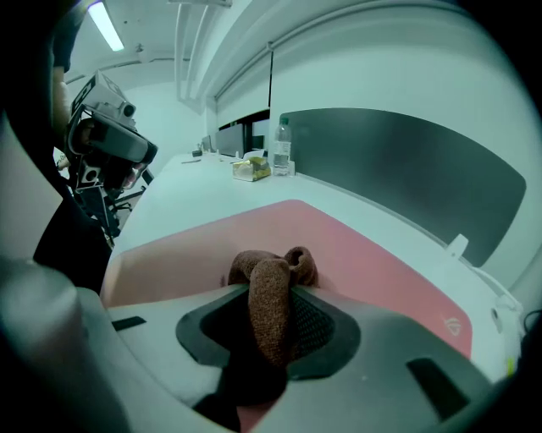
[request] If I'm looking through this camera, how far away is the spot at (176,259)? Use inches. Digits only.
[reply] 5.8
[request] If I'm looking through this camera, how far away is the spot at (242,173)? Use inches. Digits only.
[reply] 16.9
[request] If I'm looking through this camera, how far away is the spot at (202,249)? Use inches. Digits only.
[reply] 6.5
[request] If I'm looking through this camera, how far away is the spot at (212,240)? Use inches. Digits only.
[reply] 7.2
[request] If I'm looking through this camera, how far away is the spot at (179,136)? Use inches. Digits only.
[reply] 81.6
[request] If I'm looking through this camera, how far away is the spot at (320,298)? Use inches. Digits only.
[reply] 2.8
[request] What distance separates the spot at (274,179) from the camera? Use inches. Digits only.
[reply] 17.9
